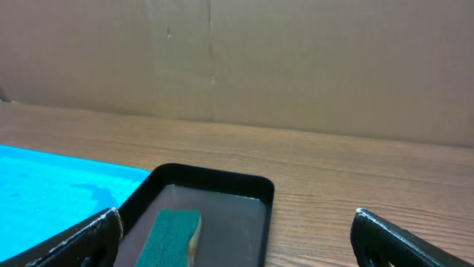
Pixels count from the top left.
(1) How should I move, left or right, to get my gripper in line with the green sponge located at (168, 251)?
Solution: left
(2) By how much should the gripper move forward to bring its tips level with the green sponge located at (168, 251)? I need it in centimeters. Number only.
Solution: 10.6
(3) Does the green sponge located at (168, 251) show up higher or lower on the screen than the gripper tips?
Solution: lower
